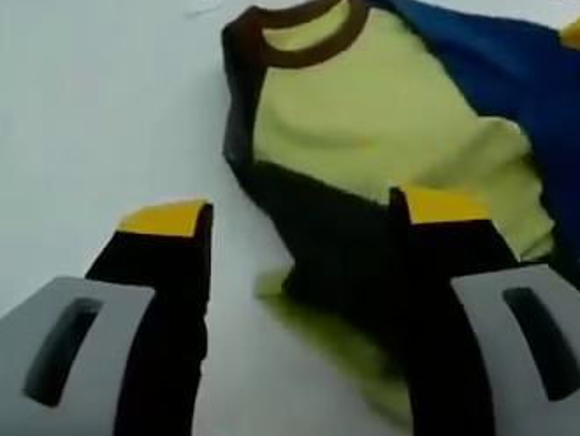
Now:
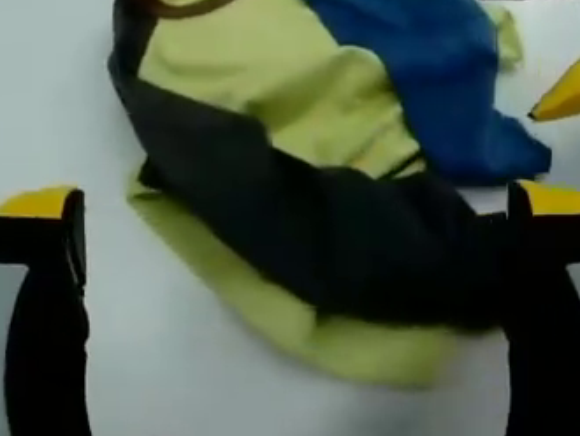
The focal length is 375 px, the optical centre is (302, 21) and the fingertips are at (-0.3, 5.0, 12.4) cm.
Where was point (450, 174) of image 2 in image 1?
[579, 252]
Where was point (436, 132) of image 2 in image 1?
[569, 208]
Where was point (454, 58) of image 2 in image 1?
out of view
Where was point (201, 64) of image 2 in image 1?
[325, 131]
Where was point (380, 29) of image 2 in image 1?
[506, 84]
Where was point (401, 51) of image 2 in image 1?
[532, 114]
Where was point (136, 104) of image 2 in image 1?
[268, 193]
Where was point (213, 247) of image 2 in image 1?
[357, 346]
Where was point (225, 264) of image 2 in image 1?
[366, 361]
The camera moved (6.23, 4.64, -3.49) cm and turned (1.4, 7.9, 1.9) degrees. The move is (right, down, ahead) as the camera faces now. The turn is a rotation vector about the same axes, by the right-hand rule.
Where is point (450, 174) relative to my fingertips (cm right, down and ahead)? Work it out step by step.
Same point in image 1: (579, 252)
Lens distortion: too large to triangulate
Estimated depth ≈ 20.8 cm
Right of the camera ≈ 9.3 cm
Down from the camera ≈ 9.6 cm
From the fingertips = (right, down, depth) − fingertips = (9.3, 9.6, 20.8) − (-0.3, 5.0, 12.4) = (9.6, 4.6, 8.4) cm
Between the fingers? no
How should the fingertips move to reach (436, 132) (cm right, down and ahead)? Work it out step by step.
Same point in image 1: (569, 208)
Lens distortion: too large to triangulate
Estimated depth ≈ 22.4 cm
Right of the camera ≈ 8.7 cm
Down from the camera ≈ 7.2 cm
From the fingertips = (right, down, depth) − fingertips = (8.7, 7.2, 22.4) − (-0.3, 5.0, 12.4) = (9.0, 2.2, 10.0) cm
Between the fingers? no
